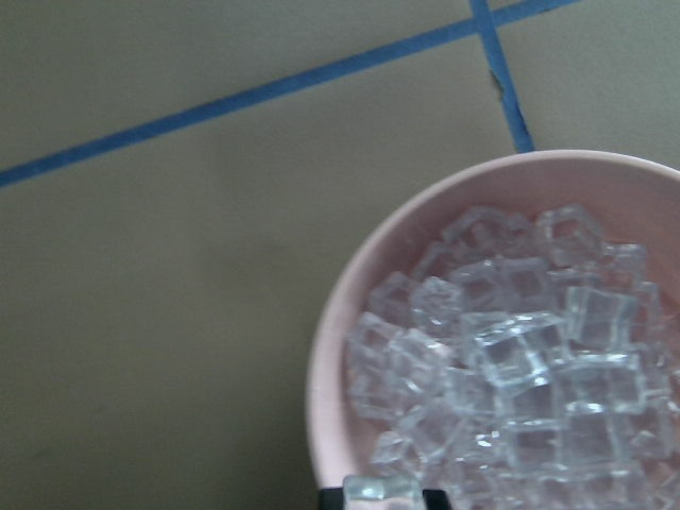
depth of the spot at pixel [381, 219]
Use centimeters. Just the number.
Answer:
29.1
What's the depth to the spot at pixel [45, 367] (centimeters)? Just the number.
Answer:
30.4
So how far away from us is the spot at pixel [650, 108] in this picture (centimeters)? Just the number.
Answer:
28.2
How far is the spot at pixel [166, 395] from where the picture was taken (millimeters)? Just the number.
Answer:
297
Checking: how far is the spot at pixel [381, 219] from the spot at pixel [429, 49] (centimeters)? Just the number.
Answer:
10.5
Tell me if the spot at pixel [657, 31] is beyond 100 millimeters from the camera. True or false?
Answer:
True.
